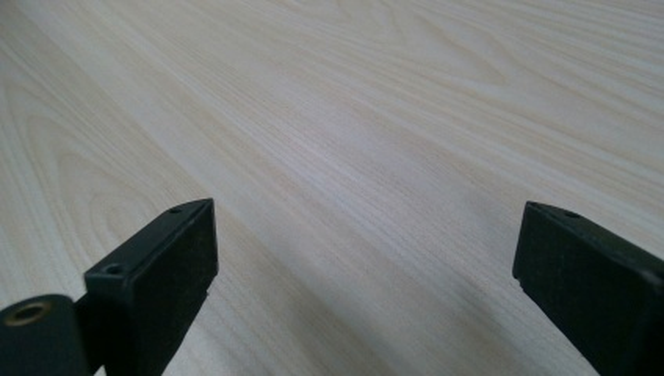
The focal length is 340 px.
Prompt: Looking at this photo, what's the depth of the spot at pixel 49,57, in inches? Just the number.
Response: 8.6

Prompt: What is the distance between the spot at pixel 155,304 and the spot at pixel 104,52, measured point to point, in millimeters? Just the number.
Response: 215

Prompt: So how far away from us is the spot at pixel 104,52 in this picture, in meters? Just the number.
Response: 0.213

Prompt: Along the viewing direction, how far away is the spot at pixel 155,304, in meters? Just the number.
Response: 0.064

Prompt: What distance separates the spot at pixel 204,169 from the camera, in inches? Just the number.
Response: 6.1

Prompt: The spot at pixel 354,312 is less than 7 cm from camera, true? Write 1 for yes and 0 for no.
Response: 0

